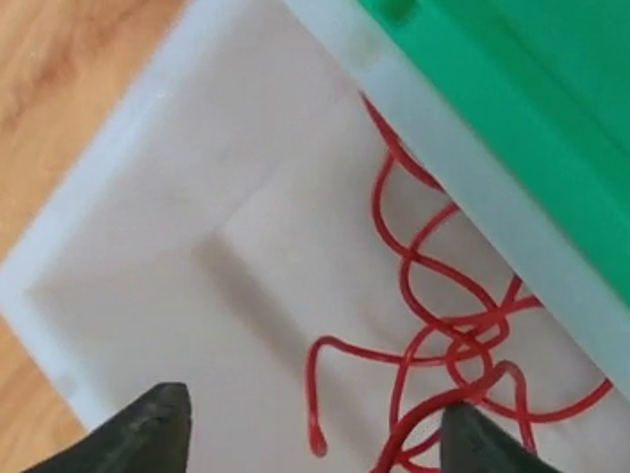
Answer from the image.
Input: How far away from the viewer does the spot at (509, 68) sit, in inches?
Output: 5.8 inches.
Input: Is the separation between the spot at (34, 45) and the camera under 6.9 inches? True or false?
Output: False.
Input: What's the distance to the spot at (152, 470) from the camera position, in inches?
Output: 4.7 inches.
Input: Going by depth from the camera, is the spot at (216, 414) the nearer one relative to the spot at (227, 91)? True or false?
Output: False.
